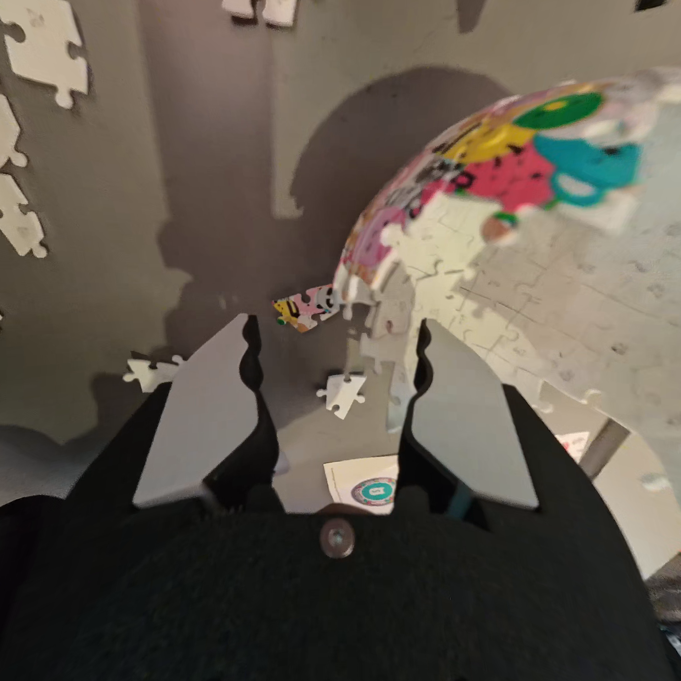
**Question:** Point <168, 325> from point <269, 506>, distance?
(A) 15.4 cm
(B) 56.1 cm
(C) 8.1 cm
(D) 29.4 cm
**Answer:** (A) 15.4 cm

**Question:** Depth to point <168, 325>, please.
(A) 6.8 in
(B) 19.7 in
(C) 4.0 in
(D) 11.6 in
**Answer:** (A) 6.8 in

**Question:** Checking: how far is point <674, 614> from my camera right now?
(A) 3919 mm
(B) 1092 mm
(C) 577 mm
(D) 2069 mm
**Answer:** (D) 2069 mm

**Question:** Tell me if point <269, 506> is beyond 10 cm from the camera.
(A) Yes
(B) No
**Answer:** (B) No

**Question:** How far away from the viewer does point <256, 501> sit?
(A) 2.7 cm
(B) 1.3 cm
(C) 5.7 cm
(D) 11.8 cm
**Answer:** (C) 5.7 cm

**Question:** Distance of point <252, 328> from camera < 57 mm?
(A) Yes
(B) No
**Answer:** (B) No

